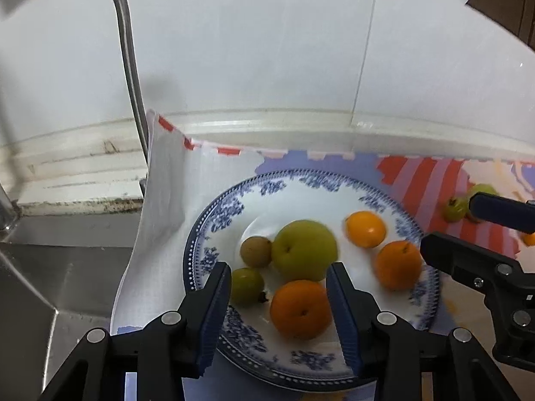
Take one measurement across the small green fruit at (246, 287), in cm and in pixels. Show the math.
Physical size ≈ 2.8 cm
Edges: (245, 267), (248, 306)
Apparent size = √((248 − 245)² + (306 − 267)²) = 39 px
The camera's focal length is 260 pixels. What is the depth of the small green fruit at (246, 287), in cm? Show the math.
Distance = focal length × physical size / apparent size = 260 × 2.8 / 39 = 18.7 cm
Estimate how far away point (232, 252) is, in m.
0.214
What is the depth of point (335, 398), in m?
0.137
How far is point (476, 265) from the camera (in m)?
0.086
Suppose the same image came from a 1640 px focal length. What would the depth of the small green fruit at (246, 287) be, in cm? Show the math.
Distance = focal length × physical size / apparent size = 1640 × 2.8 / 39 = 117.7 cm
